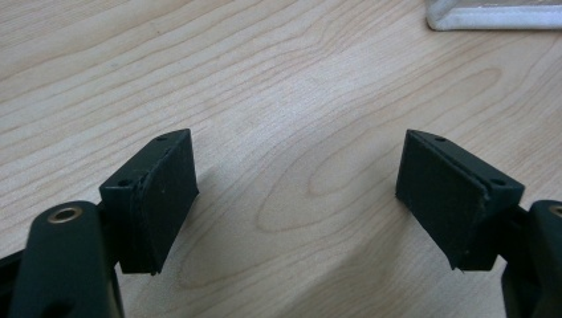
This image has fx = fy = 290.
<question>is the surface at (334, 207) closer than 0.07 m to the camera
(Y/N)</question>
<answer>N</answer>
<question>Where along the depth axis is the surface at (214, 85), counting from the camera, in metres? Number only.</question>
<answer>0.122</answer>
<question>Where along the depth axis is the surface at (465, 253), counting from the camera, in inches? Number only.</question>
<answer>2.5</answer>
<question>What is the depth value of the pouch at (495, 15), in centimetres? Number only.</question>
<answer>13.4</answer>
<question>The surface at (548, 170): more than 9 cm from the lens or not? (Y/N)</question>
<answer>Y</answer>
